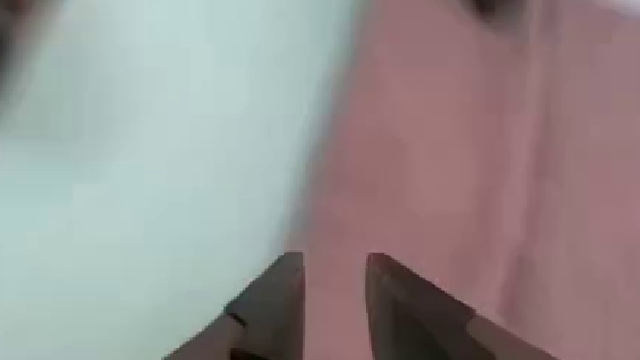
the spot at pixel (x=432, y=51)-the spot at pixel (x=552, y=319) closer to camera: the spot at pixel (x=552, y=319)
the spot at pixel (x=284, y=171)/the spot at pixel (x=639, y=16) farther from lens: the spot at pixel (x=639, y=16)
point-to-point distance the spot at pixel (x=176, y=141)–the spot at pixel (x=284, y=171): 4.6cm
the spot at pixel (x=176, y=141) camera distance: 19.0cm
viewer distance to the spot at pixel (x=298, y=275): 9.1cm
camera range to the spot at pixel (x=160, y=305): 17.0cm
